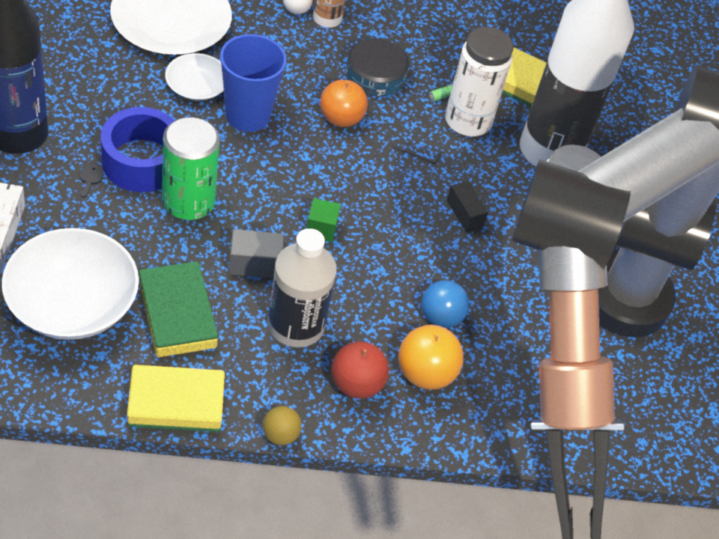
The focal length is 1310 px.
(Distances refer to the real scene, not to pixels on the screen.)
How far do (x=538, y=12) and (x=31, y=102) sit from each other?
2.542 feet

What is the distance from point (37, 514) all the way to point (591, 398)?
1311 millimetres

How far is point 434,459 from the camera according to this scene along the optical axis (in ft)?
4.802

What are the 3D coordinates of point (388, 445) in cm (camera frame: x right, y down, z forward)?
(3.2, 19.8, 146.6)

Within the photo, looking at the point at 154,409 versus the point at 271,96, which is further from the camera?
the point at 271,96

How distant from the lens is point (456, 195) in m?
1.664

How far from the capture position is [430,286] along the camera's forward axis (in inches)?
61.29

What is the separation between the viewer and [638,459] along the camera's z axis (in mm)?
1500

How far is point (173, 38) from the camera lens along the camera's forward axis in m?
1.802

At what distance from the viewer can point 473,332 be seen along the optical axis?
5.172 feet

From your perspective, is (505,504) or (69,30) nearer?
(69,30)

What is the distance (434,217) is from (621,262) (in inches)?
9.97

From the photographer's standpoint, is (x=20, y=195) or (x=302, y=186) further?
(x=302, y=186)

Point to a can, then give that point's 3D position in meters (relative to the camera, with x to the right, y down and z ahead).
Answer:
[377,67], at (0.025, -0.276, 1.778)

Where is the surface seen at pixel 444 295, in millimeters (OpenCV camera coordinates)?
(100, 30, 1534)

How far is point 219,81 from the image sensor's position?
69.29 inches

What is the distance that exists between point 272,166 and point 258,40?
0.163 metres

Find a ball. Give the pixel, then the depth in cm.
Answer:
[445,304], 153.2 cm

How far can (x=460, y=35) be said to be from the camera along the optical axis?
1.890m
